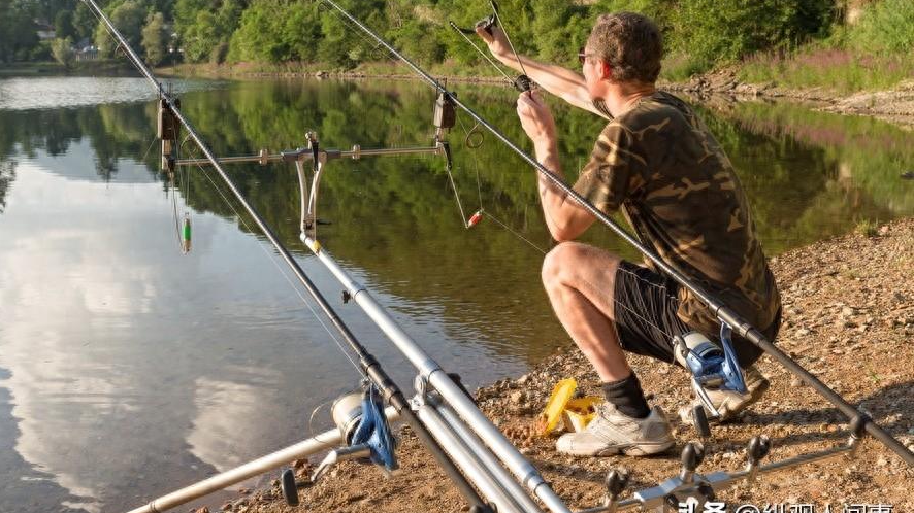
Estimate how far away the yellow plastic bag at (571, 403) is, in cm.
437.1
